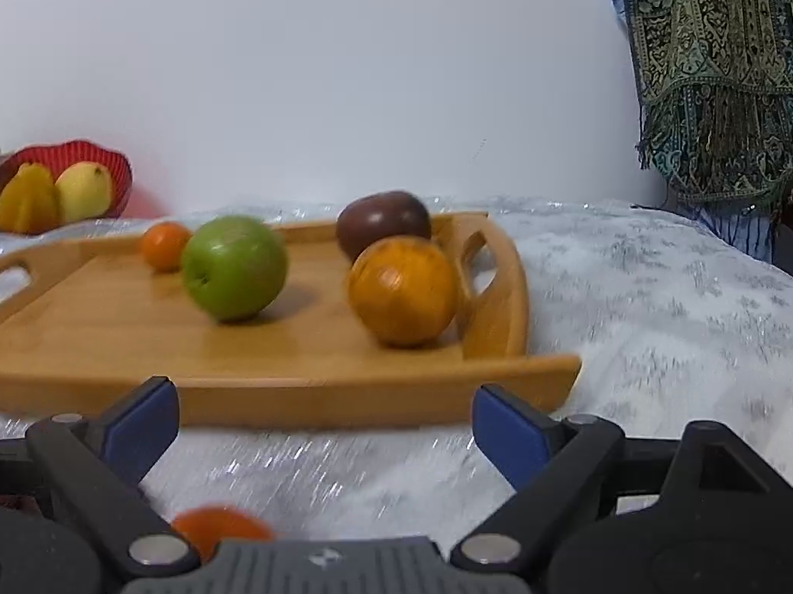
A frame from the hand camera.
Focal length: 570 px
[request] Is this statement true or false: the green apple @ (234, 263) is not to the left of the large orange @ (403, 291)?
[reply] false
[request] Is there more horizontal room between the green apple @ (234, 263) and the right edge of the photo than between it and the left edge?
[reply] yes
